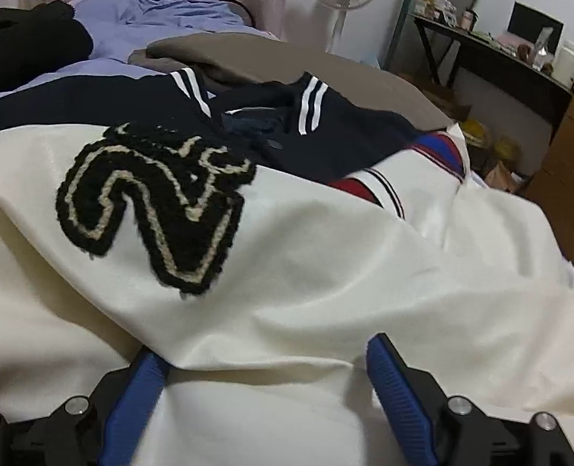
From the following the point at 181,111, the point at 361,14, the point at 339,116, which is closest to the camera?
the point at 181,111

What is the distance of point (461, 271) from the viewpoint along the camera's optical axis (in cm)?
14.5

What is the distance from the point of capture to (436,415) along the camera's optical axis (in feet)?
0.226

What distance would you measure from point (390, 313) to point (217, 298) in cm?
6.7

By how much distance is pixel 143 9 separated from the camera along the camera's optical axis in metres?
0.880

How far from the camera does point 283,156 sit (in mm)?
255

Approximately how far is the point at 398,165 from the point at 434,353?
0.135 metres

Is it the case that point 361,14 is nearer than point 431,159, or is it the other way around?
point 431,159

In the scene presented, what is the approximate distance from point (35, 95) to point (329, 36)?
68.93 inches

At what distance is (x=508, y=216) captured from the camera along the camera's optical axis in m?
0.236

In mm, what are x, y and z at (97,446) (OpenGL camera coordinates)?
(-44, -49, -55)

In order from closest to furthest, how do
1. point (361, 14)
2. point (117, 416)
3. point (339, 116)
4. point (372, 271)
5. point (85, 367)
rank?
point (117, 416) < point (85, 367) < point (372, 271) < point (339, 116) < point (361, 14)

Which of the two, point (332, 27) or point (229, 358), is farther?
point (332, 27)

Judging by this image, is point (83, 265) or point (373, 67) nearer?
point (83, 265)

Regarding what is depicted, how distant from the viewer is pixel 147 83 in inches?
9.16

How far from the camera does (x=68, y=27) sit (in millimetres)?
333

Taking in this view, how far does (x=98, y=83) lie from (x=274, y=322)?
217mm

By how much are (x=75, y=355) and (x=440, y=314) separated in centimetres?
14.3

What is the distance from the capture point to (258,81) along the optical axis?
365 millimetres

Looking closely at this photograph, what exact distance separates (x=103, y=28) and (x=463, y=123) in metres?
1.719

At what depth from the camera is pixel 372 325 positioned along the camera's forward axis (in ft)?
0.396

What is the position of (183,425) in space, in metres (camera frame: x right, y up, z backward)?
(-0.033, -0.062, -0.090)

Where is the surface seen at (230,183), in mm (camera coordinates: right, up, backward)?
(-20, 18, -118)
